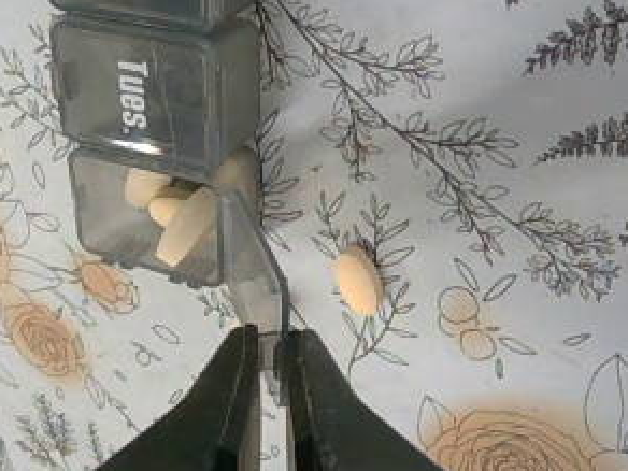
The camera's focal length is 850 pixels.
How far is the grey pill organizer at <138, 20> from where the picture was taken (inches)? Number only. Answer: 6.3
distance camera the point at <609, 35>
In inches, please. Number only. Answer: 5.8
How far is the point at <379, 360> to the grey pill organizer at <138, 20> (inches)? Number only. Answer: 3.8
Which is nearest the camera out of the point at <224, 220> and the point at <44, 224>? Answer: point at <224, 220>
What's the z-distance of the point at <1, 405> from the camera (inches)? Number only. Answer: 11.0
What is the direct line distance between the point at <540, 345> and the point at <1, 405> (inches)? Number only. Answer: 7.3
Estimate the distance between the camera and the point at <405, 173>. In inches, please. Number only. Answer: 7.0
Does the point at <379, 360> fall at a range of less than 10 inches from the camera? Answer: yes
